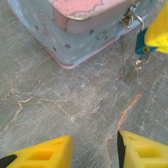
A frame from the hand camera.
<question>Q: in the gripper's own frame, how should the end effector translate to align with the tin near (72, 39) in inches?</question>
<answer>left 0.7 inches, up 2.2 inches</answer>
<question>Sideways and up-down adjustment to point the claw at the padlock near (141, 44) in inches?</question>
<answer>right 1.8 inches, up 1.9 inches</answer>
<question>Find the distance between the padlock near (141, 44) and the camera. [inches]</question>
<answer>~5.6 inches</answer>
<question>Looking down the gripper's axis, how far ahead of the tips is the tin near (72, 39) in inches?</question>
<answer>~2.2 inches</answer>
